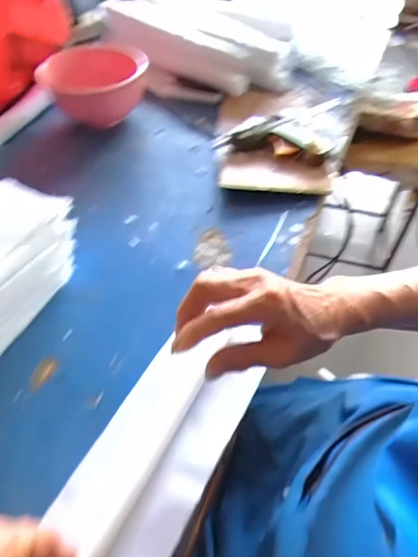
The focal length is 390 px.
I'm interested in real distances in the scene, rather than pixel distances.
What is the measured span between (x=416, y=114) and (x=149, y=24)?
2.023 ft

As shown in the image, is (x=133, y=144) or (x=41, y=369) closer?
(x=41, y=369)

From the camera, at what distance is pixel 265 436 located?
0.450 m

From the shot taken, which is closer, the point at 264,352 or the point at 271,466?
the point at 264,352

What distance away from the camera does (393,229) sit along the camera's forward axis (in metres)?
1.373

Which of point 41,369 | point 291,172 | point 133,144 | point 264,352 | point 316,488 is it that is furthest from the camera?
point 133,144

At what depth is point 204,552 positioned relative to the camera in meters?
0.382

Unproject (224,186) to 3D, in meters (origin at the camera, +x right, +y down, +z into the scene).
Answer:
(0.019, -0.114, 0.479)

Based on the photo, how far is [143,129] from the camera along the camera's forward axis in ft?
1.933

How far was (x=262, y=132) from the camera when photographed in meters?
0.526

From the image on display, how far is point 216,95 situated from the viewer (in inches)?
24.96

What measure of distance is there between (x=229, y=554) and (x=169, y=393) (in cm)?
18.7

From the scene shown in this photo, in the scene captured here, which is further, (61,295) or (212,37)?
(212,37)

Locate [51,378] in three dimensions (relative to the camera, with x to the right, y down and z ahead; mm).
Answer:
(-143, 91, 351)

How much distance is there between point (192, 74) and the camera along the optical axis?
0.652 metres

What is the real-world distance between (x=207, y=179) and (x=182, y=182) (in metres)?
0.036

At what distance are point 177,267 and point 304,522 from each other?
0.259 metres

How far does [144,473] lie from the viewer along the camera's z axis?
284 mm

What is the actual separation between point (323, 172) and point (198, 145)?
184 millimetres

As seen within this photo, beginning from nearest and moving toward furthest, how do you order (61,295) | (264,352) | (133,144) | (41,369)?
(264,352), (41,369), (61,295), (133,144)

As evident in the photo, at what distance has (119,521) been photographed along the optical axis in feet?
0.872

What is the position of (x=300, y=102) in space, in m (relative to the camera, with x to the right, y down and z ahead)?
(0.150, -0.287, 0.627)

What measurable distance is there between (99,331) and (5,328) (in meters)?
0.084
